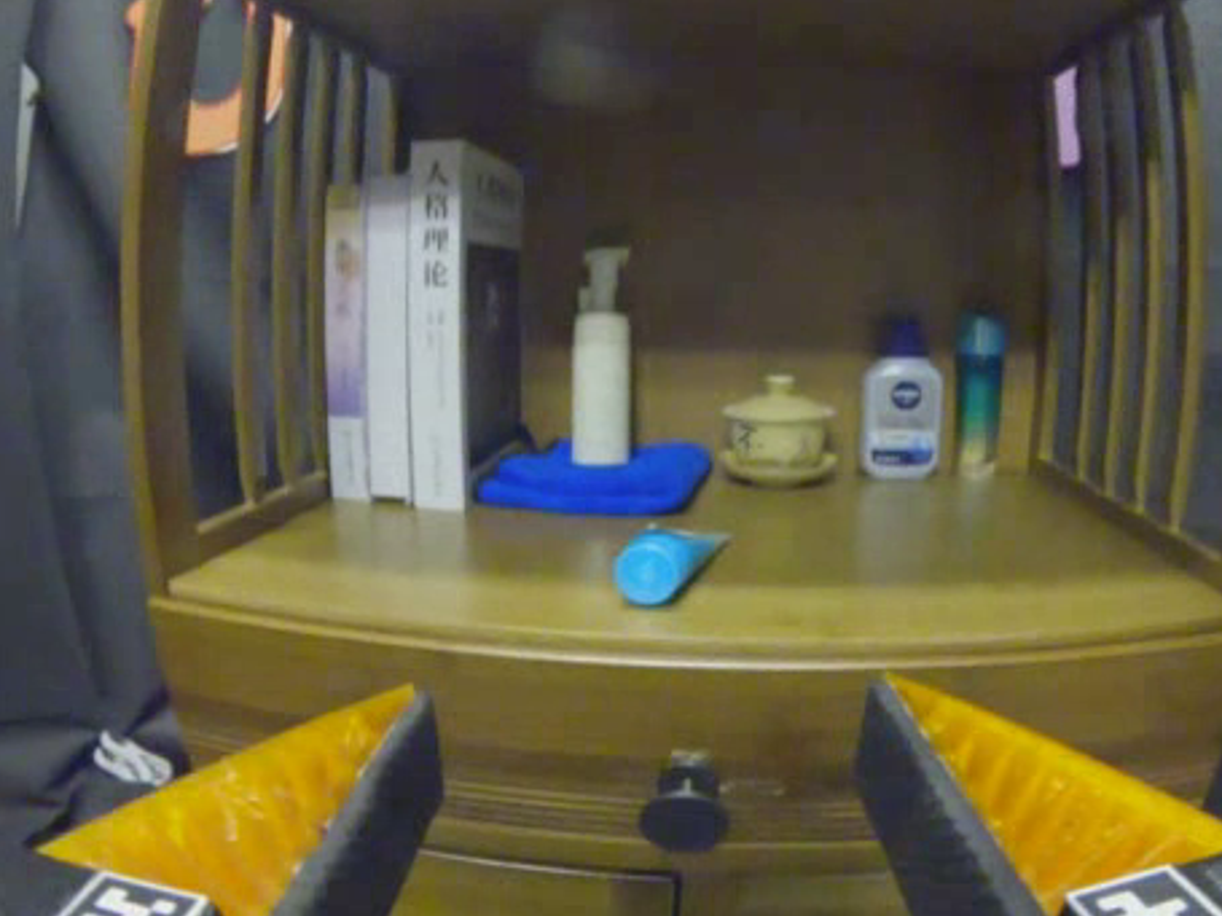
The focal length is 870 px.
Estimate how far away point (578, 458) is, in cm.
64.5
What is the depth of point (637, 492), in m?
0.56
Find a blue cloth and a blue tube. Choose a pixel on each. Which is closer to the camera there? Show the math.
Blue cloth: pixel (538, 484), depth ≈ 56.5 cm
Blue tube: pixel (659, 557), depth ≈ 38.7 cm
Depths: 38.7 < 56.5
Closer to the camera: blue tube
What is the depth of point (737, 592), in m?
0.41
